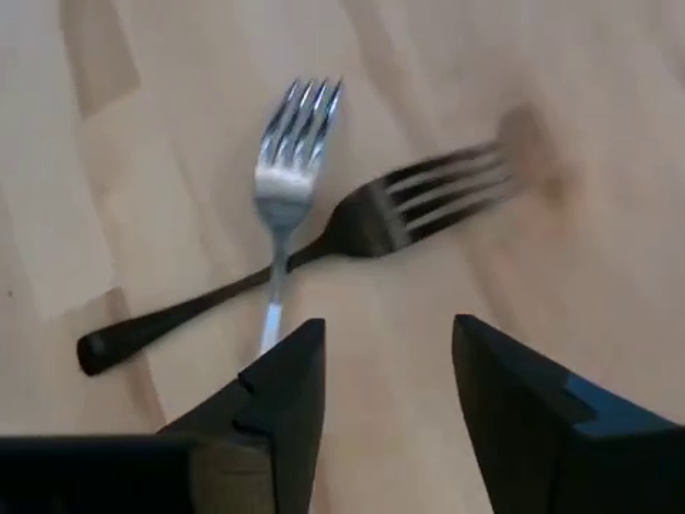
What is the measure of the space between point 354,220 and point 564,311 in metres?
0.07

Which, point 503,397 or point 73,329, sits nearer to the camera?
point 503,397

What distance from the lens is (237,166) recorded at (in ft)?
0.55

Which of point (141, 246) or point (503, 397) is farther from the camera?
point (141, 246)

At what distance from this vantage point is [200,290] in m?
0.17

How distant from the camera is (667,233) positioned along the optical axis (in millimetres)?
130

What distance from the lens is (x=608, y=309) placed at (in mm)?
134

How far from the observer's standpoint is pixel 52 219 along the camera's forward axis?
0.632 ft

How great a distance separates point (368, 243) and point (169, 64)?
4.23 inches

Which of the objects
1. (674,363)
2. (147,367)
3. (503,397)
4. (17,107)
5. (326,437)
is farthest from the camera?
(17,107)

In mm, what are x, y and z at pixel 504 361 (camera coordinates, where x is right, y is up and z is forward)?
(28, -18, 79)

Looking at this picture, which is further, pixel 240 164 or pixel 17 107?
pixel 17 107

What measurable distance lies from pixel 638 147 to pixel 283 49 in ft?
0.39

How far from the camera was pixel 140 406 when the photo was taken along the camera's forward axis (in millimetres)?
178

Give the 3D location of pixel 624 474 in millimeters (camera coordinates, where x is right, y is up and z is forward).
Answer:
(30, -24, 49)

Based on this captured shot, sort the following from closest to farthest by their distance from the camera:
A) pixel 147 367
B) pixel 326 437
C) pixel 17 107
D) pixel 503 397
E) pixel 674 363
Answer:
1. pixel 503 397
2. pixel 674 363
3. pixel 326 437
4. pixel 147 367
5. pixel 17 107

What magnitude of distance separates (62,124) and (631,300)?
0.721ft

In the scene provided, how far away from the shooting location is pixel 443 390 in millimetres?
147

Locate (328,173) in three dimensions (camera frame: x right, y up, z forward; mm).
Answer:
(-5, 29, 159)

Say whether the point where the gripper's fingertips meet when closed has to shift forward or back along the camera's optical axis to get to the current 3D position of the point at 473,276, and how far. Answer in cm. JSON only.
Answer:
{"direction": "forward", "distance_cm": 3.6}

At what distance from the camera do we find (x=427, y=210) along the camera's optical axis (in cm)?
14.3

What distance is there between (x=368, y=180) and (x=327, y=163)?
0.053 feet

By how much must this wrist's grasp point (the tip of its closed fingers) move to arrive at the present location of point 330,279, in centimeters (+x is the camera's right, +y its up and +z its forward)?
(-1.6, 1.1, 4.9)

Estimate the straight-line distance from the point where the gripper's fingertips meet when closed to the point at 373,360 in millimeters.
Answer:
47

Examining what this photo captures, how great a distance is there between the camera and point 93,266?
7.33 inches

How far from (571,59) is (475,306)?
0.263 ft

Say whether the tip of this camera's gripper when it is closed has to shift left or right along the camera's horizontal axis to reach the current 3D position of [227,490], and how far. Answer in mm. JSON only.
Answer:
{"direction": "left", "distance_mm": 22}
